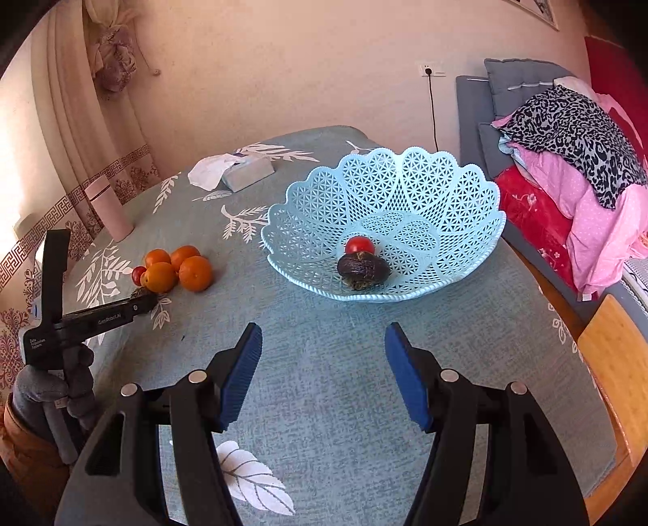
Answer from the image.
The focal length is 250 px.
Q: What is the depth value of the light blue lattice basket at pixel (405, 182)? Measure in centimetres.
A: 26.9
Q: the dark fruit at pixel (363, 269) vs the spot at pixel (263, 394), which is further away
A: dark fruit at pixel (363, 269)
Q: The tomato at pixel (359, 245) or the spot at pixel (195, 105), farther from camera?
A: spot at pixel (195, 105)
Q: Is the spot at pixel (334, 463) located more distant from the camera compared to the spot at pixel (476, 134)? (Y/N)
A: N
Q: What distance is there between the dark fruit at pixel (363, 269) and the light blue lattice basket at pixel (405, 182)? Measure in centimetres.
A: 15.0
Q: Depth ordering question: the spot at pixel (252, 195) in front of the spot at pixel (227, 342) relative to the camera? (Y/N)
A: N
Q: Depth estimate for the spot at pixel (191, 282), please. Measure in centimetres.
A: 24.1
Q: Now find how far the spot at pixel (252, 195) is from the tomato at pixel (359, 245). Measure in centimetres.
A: 25.8
